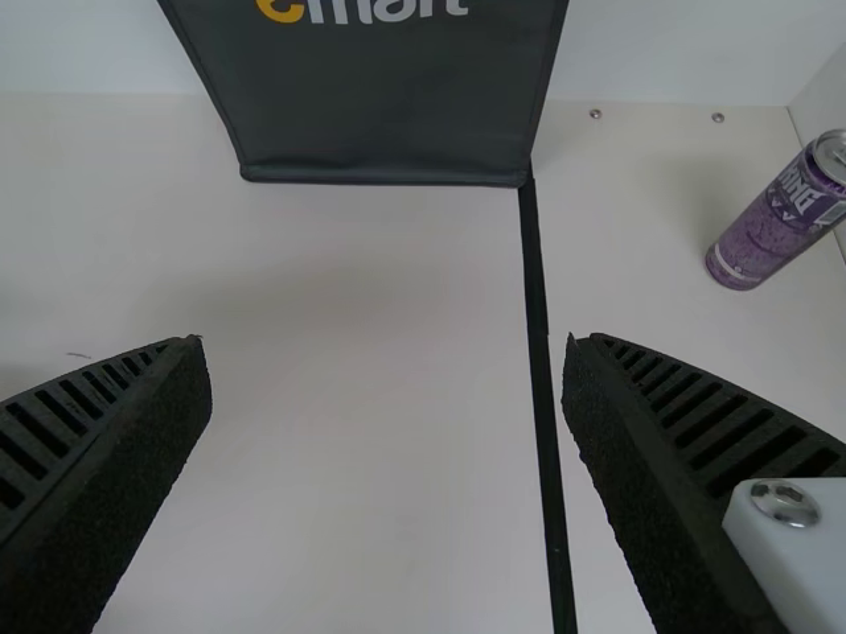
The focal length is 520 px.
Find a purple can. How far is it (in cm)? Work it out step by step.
Pixel: (779, 218)
Edges: (764, 189), (817, 240)
Size in pixels = √((817 − 764)² + (240 − 189)²) = 74 px
Actual size ≈ 5.8 cm
Distance from the camera = focal length × actual size / size in pixels = 520 × 5.8 / 74 = 40.8 cm
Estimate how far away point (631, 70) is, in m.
0.563
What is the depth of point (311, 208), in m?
0.524
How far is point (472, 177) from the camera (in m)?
0.531
